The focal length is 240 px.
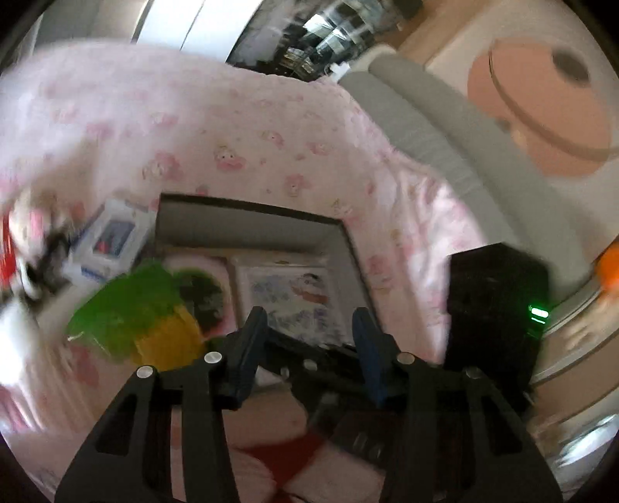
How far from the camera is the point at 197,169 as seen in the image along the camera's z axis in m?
0.407

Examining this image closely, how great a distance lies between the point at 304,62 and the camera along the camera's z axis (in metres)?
1.537

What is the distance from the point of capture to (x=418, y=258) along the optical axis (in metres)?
0.521

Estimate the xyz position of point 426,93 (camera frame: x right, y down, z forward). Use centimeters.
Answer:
(55.4, -74.2, 81.6)

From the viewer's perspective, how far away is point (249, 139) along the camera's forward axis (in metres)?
0.547

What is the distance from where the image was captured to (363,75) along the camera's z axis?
1.067m

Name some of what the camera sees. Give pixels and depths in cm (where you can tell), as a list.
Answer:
- green light (539, 313)
- cartoon card (298, 294): 36.9 cm
- grey open box (247, 228): 34.1 cm

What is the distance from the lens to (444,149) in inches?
28.98

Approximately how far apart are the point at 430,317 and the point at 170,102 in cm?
82.6

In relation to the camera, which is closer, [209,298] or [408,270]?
[209,298]

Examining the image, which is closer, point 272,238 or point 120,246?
point 120,246

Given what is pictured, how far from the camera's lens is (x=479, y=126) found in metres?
0.663

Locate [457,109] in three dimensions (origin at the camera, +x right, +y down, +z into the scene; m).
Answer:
(0.637, -0.610, 0.722)

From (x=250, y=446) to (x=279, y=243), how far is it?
30.9 cm

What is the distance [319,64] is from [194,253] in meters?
2.072

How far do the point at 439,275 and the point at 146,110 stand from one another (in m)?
0.812

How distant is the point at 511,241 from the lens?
1.777ft

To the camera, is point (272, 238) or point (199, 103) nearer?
point (272, 238)
